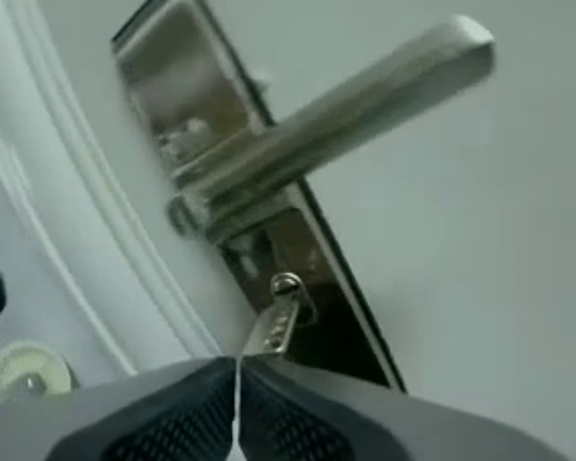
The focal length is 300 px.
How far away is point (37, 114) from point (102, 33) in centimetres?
9.7

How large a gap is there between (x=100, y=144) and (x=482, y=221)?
0.253 meters

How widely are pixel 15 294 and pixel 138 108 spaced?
1.350ft

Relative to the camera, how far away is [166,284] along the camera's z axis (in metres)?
0.227

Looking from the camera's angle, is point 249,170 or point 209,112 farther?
point 209,112

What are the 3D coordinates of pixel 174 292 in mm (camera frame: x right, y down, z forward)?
(-88, 50, 229)

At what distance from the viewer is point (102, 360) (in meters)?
0.322

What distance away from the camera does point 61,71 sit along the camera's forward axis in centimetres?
18.2

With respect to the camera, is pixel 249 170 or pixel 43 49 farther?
pixel 43 49

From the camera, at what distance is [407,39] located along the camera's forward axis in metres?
0.124

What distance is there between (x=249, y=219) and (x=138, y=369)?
198 mm

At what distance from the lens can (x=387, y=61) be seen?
77mm

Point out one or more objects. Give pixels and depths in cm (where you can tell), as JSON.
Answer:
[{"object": "lever handle", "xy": [364, 110], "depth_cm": 8.4}, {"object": "steel lock plate", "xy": [164, 71], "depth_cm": 15.1}, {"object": "small metal key", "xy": [275, 312]}]

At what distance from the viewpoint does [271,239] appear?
0.564 ft

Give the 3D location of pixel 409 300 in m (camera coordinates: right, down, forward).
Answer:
(0.070, 0.040, 0.173)

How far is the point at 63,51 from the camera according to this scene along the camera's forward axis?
17.5 cm

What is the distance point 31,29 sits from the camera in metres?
0.170

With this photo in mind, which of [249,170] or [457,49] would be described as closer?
[457,49]
